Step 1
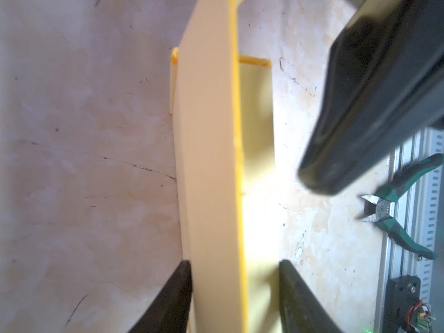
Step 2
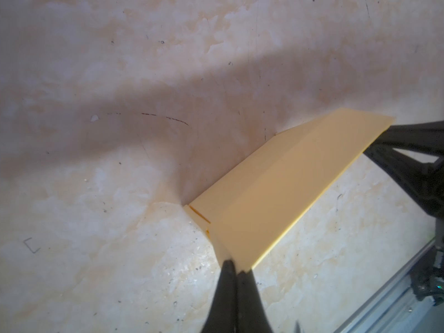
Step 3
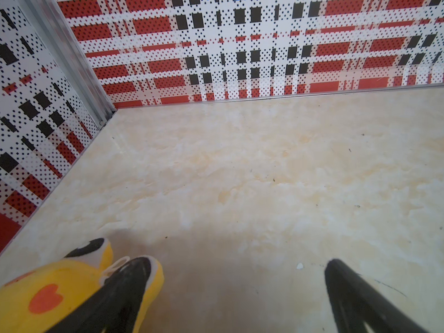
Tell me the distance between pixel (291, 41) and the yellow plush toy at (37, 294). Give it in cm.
~47.6 cm
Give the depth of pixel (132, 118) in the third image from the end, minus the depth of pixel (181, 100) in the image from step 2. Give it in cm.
-5.4 cm
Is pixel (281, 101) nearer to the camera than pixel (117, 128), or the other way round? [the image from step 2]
pixel (117, 128)
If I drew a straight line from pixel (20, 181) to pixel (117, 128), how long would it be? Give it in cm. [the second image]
~8.5 cm
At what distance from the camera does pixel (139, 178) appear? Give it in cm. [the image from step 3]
~28.4 cm
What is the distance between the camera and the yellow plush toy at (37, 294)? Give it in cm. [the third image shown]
~11.6 cm
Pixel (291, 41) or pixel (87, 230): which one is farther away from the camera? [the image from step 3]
pixel (291, 41)
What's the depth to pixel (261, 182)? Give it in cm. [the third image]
~25.0 cm
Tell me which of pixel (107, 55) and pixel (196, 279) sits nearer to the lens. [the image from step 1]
pixel (196, 279)
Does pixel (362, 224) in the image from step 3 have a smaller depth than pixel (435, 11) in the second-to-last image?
yep
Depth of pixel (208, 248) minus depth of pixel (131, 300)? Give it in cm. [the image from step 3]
~11.2 cm
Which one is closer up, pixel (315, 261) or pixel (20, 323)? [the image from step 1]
pixel (20, 323)
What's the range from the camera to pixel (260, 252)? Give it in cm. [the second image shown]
~8.8 cm
